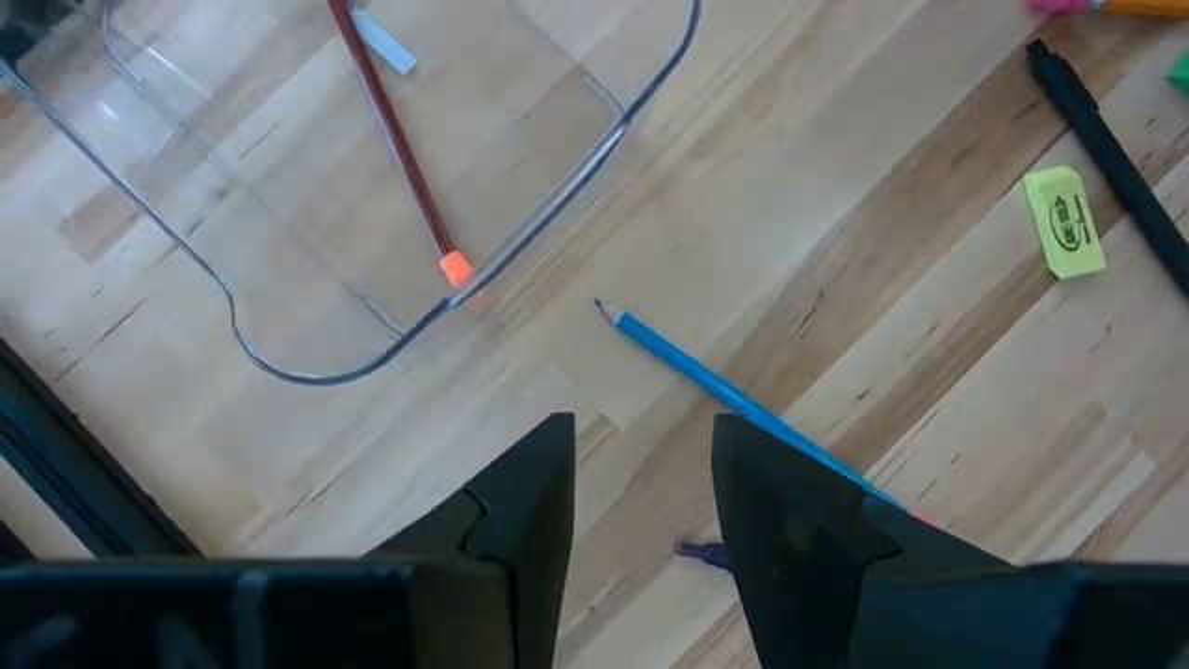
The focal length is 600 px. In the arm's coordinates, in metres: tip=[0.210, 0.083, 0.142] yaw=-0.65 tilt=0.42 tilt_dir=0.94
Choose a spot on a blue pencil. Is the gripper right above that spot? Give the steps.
Blue pencil: at (621, 318)
Spot straight below the gripper: (627, 407)
Offset right in the image ≈ -0.002 m
Offset up in the image ≈ 0.040 m
Image right, in the arm's axes = (cos(yaw), sin(yaw)) = (cos(-0.65), sin(-0.65)) = (0.796, -0.605)
Image up, in the arm's axes = (-sin(yaw), cos(yaw)) = (0.605, 0.796)
Move = offset right × image right + offset up × image up = -0.002 × (0.796, -0.605) + 0.040 × (0.605, 0.796) = (0.023, 0.033) m
Goal = tip + move = (0.210, 0.083) + (0.023, 0.033) = (0.233, 0.116) m
Length of the move = √(0.023² + 0.033²) = 0.040 m
Lined up (within 0.02 m)? 0.040 ≥ 0.02, so no
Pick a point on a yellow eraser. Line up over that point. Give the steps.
Yellow eraser: at (1059, 203)
Spot straight below the gripper: (627, 407)
Offset right in the image ≈ 0.196 m
Offset up in the image ≈ 0.090 m
Image right, in the arm's axes = (cos(yaw), sin(yaw)) = (cos(-0.65), sin(-0.65)) = (0.796, -0.605)
Image up, in the arm's axes = (-sin(yaw), cos(yaw)) = (0.605, 0.796)
Move = offset right × image right + offset up × image up = 0.196 × (0.796, -0.605) + 0.090 × (0.605, 0.796) = (0.210, -0.047) m
Goal = tip + move = (0.210, 0.083) + (0.210, -0.047) = (0.420, 0.036) m
Length of the move = √(0.210² + (-0.047)²) = 0.215 m
Lined up before moving (within 0.02 m)? 0.215 ≥ 0.02, so no
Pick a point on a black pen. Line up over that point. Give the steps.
Black pen: at (1054, 75)
Spot straight below the gripper: (627, 407)
Offset right in the image ≈ 0.195 m
Offset up in the image ≈ 0.148 m
Image right, in the arm's axes = (cos(yaw), sin(yaw)) = (cos(-0.65), sin(-0.65)) = (0.796, -0.605)
Image up, in the arm's axes = (-sin(yaw), cos(yaw)) = (0.605, 0.796)
Move = offset right × image right + offset up × image up = 0.195 × (0.796, -0.605) + 0.148 × (0.605, 0.796) = (0.245, 0.000) m
Goal = tip + move = (0.210, 0.083) + (0.245, 0.000) = (0.455, 0.083) m
Length of the move = √(0.245² + 0.000²) = 0.245 m
Lined up before moving (within 0.02 m)? 0.245 ≥ 0.02, so no
